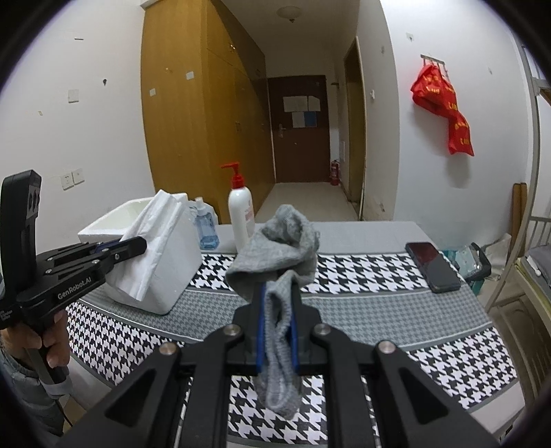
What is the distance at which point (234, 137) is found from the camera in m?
1.848

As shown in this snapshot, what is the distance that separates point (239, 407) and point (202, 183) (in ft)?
5.049

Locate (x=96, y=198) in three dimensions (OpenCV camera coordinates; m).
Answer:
(-1.152, -0.230, 0.978)

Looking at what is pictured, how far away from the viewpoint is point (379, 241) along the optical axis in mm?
470

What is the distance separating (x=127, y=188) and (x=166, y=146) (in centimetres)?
44.5

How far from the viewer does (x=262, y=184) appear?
3033 millimetres

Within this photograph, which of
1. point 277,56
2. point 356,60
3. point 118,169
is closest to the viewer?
point 118,169

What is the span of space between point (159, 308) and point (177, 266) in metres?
0.084

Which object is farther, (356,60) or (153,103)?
(356,60)

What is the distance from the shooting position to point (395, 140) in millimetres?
1112

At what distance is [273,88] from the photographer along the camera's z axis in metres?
3.162

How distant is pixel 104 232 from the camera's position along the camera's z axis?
0.250 meters

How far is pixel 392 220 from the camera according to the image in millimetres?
1312

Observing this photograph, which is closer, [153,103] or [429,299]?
[429,299]

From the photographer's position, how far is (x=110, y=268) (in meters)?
0.141

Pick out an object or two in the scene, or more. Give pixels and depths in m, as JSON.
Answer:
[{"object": "black phone", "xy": [432, 265], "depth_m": 0.342}, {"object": "limp grey knitted sock", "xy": [279, 248], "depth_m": 0.129}]

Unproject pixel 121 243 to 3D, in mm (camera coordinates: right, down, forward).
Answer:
(-148, 9, 163)

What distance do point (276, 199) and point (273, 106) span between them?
179.7 cm
